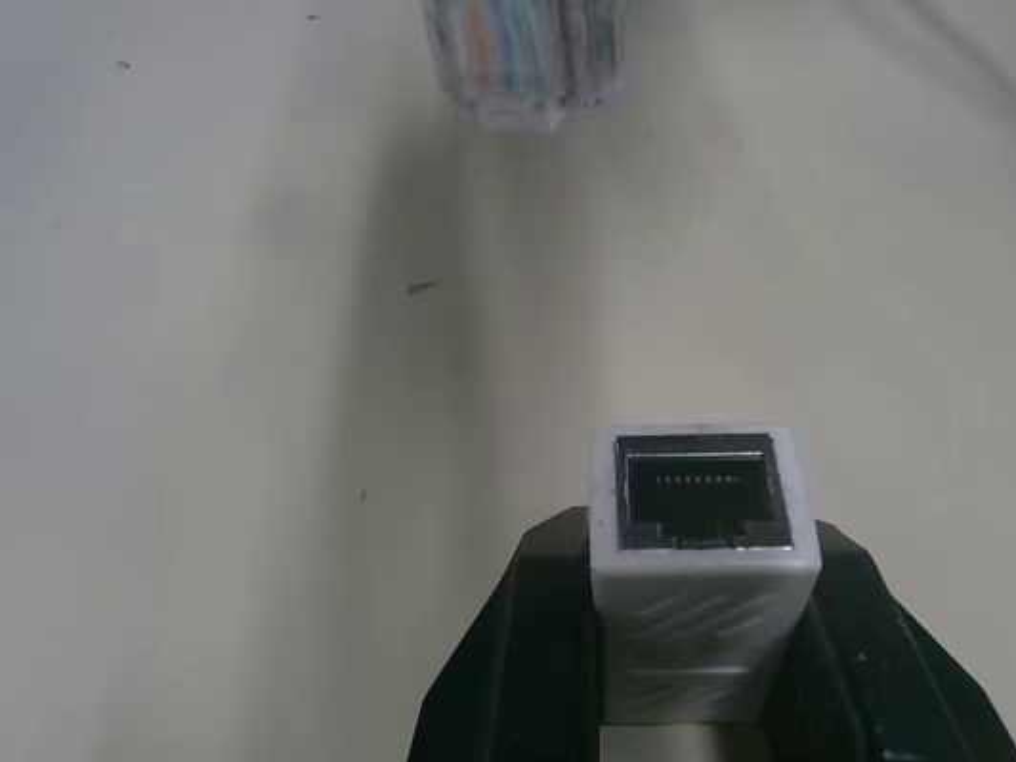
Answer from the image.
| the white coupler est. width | 0.021 m |
